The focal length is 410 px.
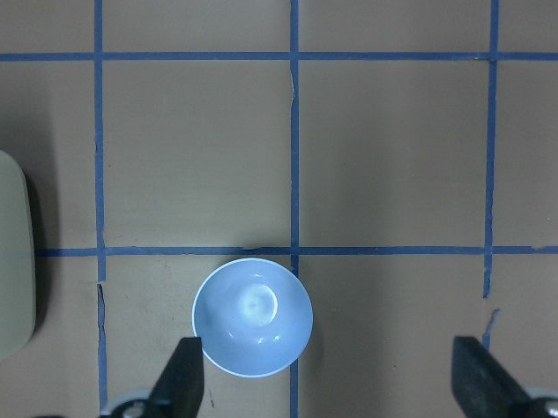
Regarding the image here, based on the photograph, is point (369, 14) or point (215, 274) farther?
point (369, 14)

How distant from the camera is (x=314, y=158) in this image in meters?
0.509

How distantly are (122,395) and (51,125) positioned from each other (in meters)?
0.355

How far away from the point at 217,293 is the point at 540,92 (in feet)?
1.531

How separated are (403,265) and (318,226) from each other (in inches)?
4.61

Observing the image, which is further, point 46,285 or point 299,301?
point 46,285

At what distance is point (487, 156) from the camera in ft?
1.652

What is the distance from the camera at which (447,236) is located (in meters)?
0.508

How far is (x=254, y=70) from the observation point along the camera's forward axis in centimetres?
50.6

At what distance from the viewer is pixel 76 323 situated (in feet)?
1.715

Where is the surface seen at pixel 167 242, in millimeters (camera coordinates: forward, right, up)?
(518, -140, -42)

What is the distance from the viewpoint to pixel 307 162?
0.510 m

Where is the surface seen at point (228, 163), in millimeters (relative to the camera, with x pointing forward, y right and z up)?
(512, -63, 57)

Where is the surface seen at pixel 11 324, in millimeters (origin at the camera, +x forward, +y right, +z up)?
(486, -319, -137)

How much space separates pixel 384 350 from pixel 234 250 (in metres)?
0.230

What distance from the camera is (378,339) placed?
0.517 m

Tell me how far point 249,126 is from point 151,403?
42.8 cm

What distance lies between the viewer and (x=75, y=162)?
20.25 inches

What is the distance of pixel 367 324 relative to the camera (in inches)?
20.34

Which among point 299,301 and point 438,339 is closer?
point 299,301

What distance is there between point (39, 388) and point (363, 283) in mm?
440
